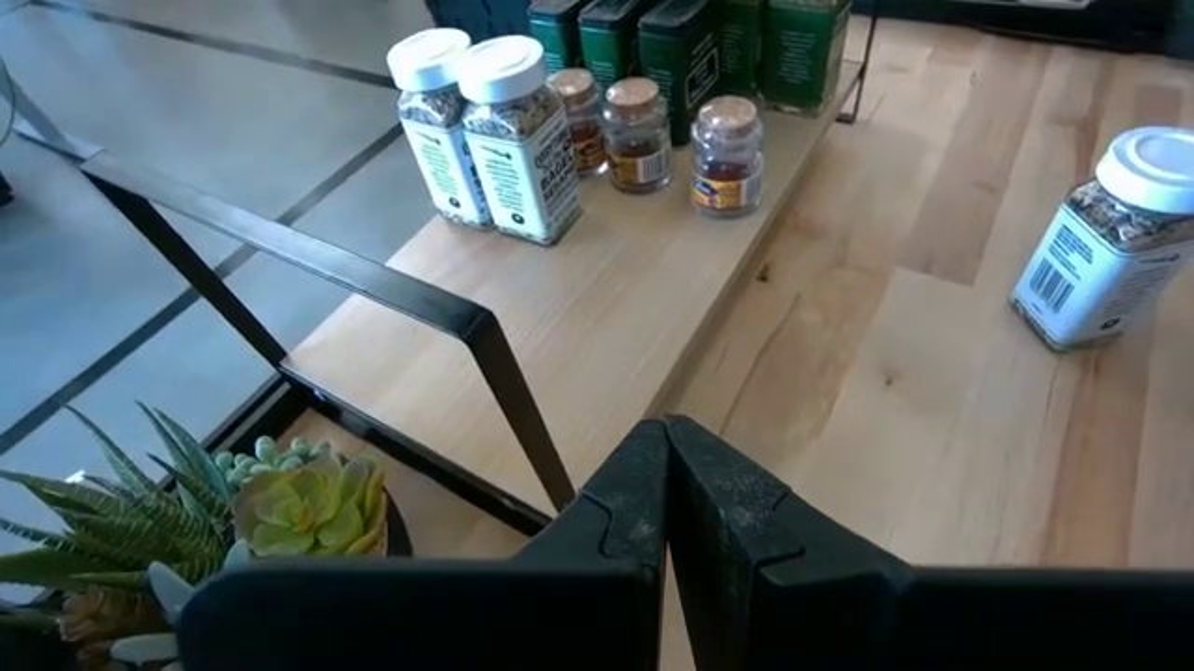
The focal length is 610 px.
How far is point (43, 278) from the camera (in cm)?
195.3
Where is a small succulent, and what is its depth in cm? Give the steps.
Pixel: (308, 509)
Endpoints: (233, 507), (384, 504)
Apparent span = √((384 - 233)² + (507 - 504)²) = 151 px
True span ≈ 6.0 cm
Distance from the camera = focal length × true span / apparent span = 610 × 6.0 / 151 = 24.2 cm
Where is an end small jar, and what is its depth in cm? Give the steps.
Pixel: (728, 127)
Endpoints: (726, 95), (726, 217)
Apparent span = 217 - 95 = 122 px
True span ≈ 6.6 cm
Distance from the camera = focal length × true span / apparent span = 610 × 6.6 / 122 = 33.0 cm
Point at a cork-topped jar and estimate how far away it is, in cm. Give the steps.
Pixel: (583, 90)
Endpoints: (568, 69), (600, 171)
Apparent span = √((600 - 568)² + (171 - 69)²) = 107 px
True span ≈ 6.4 cm
Distance from the camera = focal length × true span / apparent span = 610 × 6.4 / 107 = 36.5 cm
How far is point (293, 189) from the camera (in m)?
2.10
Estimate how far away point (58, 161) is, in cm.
245.6
